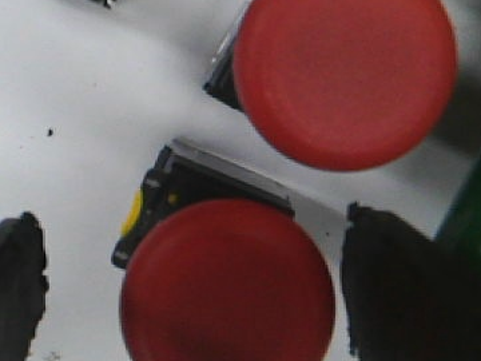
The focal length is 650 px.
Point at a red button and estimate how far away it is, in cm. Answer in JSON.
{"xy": [227, 296], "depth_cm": 11.3}
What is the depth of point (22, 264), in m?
0.113
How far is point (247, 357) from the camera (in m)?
0.114
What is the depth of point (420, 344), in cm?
9.3
